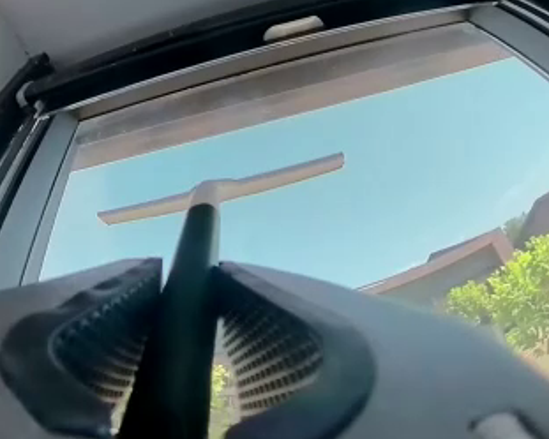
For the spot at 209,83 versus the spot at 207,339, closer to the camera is the spot at 207,339.
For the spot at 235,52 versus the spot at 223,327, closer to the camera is the spot at 223,327.
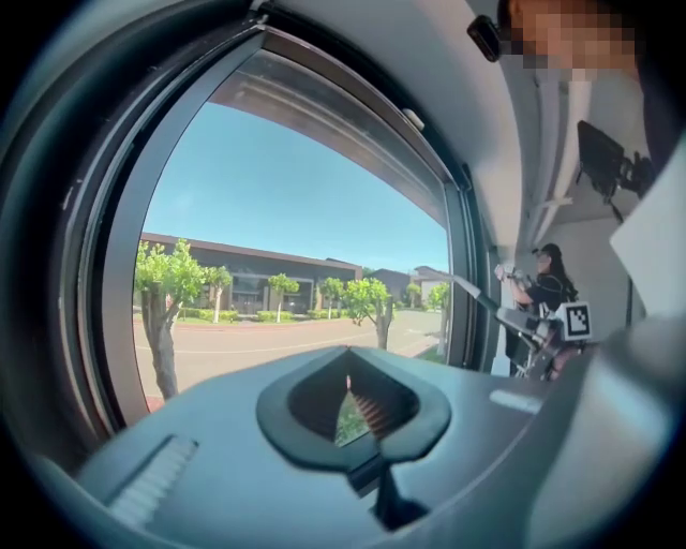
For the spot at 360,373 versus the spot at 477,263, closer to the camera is the spot at 360,373.
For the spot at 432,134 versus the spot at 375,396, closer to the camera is the spot at 375,396.
